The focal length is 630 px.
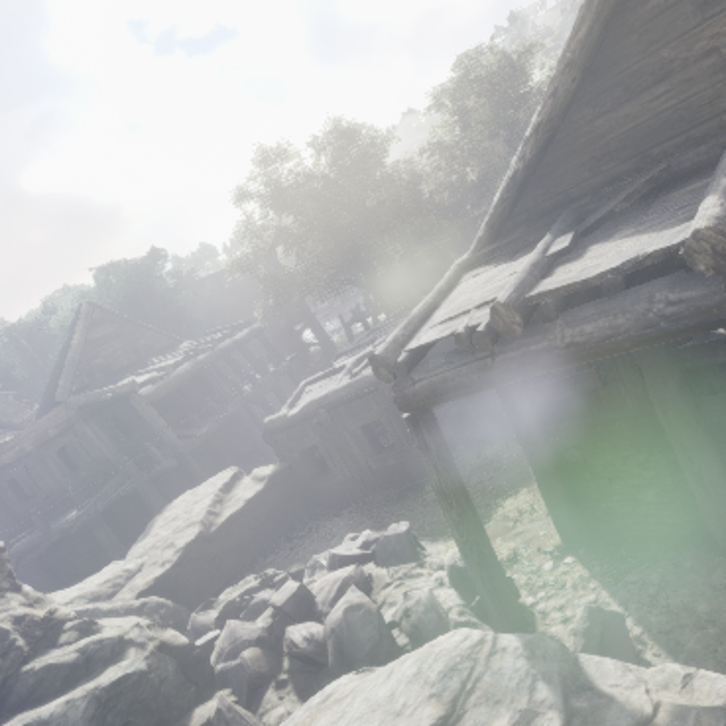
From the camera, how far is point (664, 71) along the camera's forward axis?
6.28 meters

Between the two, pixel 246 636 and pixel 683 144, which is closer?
pixel 683 144

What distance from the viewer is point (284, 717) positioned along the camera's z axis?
900 cm

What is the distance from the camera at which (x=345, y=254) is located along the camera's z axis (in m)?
30.9

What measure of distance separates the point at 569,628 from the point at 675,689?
2.92 metres

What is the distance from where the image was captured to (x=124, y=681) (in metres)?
8.62

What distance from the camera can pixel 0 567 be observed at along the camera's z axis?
32.2 feet

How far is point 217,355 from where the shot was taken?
2807 centimetres

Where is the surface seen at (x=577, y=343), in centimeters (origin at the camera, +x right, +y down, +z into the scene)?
(214, -20, 597)

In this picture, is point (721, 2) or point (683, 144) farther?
point (683, 144)

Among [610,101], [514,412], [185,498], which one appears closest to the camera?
[610,101]

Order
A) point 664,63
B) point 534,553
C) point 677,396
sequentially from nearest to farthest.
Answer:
1. point 664,63
2. point 677,396
3. point 534,553

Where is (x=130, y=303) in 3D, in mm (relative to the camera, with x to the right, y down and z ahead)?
(-13905, -3756, 41275)

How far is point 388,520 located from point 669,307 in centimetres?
1094

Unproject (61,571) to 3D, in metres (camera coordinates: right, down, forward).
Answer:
(-10.42, 7.34, 24.64)

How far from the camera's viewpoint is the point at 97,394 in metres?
22.7

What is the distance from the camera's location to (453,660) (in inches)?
246

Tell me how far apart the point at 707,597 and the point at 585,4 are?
283 inches

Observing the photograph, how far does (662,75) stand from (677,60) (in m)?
0.22

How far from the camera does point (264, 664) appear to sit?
392 inches

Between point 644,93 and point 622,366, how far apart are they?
138 inches

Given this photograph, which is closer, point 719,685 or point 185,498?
point 719,685

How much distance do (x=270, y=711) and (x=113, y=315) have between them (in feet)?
70.1
